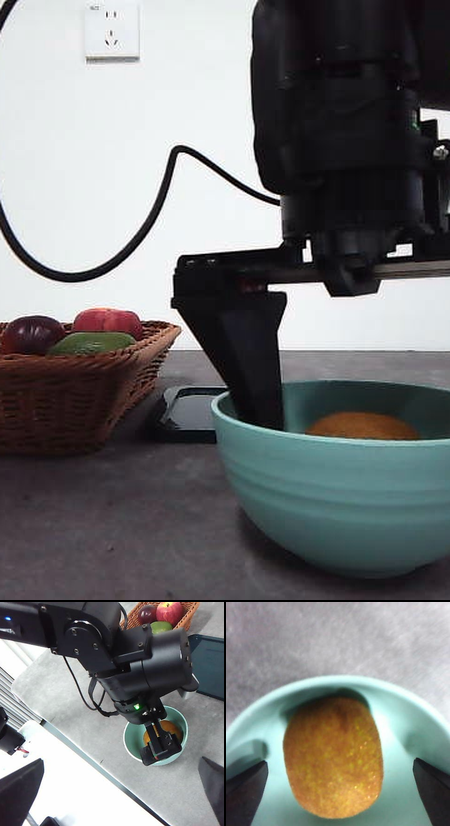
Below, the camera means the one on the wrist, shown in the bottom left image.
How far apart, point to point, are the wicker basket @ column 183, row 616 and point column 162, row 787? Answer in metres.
approx 0.438 m

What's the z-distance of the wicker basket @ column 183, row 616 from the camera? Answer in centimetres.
The depth is 55.1 cm.

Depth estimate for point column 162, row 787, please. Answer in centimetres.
Point column 162, row 787 sits about 37.7 cm away.

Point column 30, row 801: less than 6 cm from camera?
Nope.

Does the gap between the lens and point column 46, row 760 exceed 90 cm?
Nope.

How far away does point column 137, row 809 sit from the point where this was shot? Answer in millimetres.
Looks like 377 mm.

